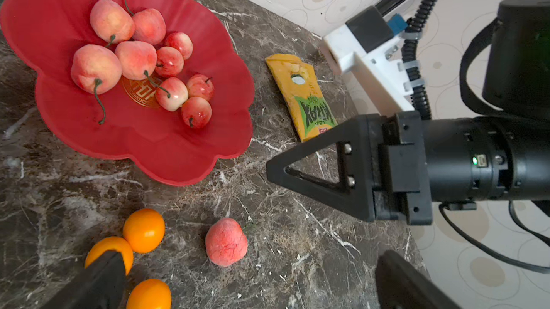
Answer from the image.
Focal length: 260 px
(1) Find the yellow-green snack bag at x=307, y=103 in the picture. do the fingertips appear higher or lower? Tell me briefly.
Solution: The fingertips are lower in the picture.
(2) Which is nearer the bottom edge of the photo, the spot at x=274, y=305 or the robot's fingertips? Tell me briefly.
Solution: The spot at x=274, y=305 is nearer the bottom of the photo than the robot's fingertips.
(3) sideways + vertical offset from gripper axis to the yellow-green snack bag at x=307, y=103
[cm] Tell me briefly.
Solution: Move the gripper 11.5 centimeters right and 11.8 centimeters down.
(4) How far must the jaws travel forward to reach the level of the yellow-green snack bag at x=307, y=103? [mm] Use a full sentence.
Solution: The gripper's remaining advance to be level with the yellow-green snack bag at x=307, y=103 is 405 millimeters.
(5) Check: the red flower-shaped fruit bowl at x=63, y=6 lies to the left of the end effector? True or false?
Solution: true
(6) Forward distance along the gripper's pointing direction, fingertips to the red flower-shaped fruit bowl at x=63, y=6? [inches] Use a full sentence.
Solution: The forward offset of the red flower-shaped fruit bowl at x=63, y=6 from the gripper's fingertips along the tool axis is 7.9 inches.
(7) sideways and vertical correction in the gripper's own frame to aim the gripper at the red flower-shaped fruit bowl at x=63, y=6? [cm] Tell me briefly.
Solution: It's 17.5 centimeters left and 6.5 centimeters up.
